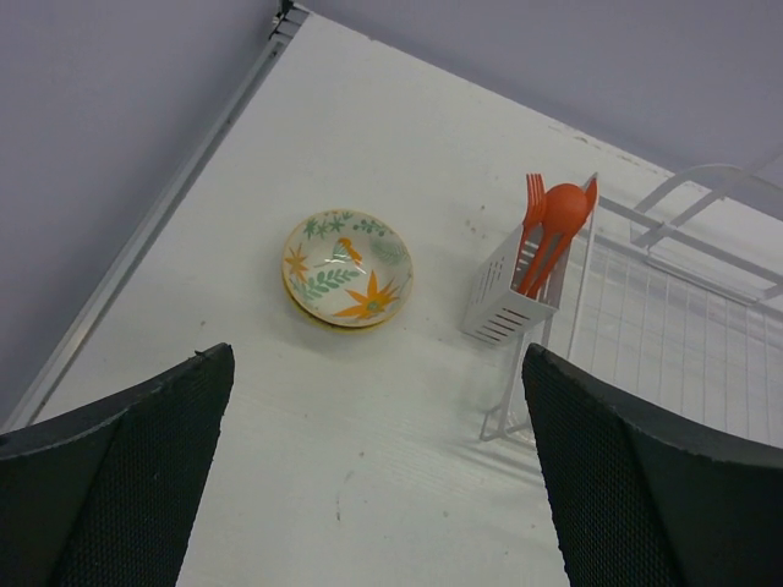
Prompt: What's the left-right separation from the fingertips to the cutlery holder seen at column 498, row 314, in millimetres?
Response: Right by 102 millimetres.

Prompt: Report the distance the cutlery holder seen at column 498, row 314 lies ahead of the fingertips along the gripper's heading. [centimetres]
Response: About 20.3 centimetres.

